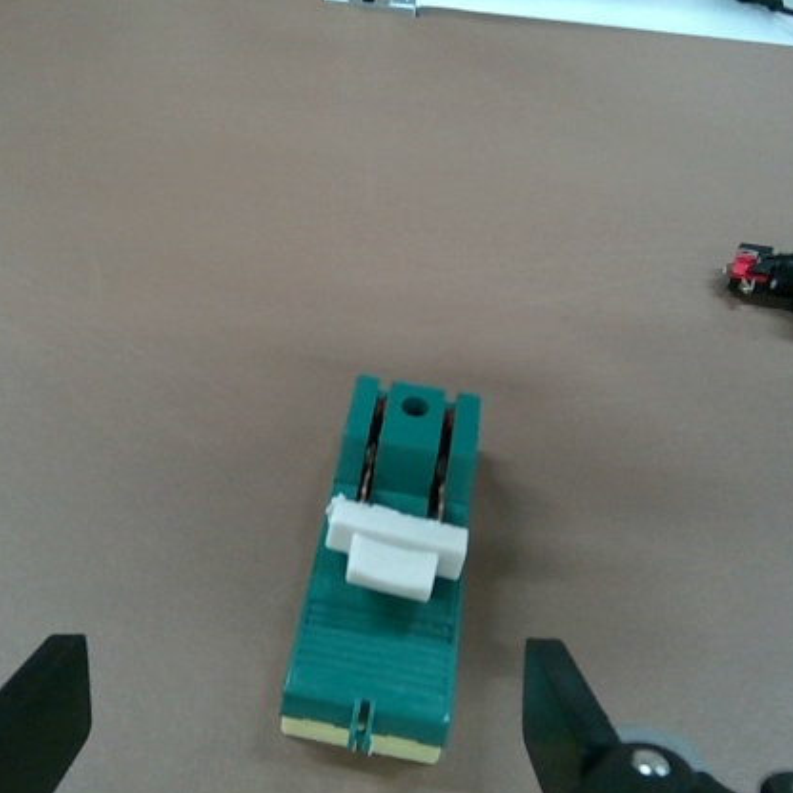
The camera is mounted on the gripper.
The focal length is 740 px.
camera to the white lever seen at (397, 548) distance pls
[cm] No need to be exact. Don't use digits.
Twenty centimetres.
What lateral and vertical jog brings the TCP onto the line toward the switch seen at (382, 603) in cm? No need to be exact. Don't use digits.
Two centimetres right and zero centimetres up.
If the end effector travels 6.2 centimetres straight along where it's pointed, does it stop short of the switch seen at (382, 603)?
No.
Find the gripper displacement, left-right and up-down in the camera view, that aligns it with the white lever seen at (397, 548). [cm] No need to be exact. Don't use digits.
Two centimetres right and two centimetres up.
